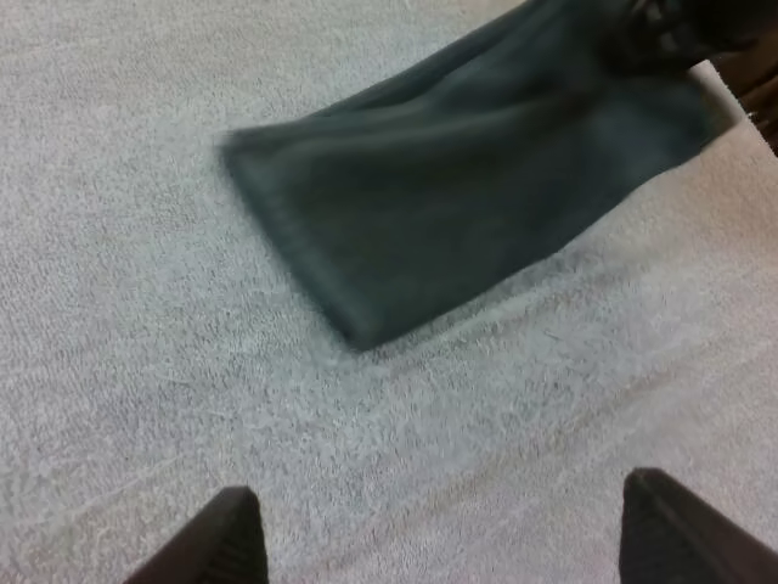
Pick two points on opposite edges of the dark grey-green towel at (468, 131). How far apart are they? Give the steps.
True size ≈ 13.7 cm
Endpoints: (430, 57), (534, 261)
Size in the image = √((534 − 430)² + (261 − 57)²) = 229 px
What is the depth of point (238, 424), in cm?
32.5
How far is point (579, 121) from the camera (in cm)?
46.1
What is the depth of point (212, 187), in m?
0.36
